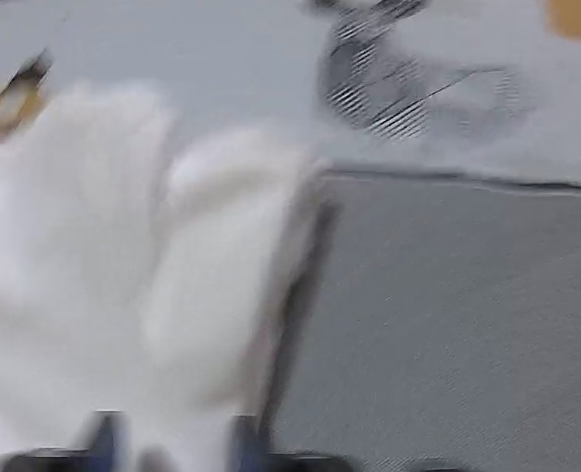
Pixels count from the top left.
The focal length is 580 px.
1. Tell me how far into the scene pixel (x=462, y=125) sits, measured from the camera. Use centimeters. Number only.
28.5
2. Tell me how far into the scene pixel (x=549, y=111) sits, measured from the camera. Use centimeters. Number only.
28.5
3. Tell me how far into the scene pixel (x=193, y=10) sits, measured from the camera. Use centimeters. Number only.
37.4
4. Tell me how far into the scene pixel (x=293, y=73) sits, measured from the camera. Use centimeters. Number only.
32.2
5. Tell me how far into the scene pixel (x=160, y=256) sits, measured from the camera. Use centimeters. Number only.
19.0
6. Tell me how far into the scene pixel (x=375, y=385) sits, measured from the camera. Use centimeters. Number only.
21.6
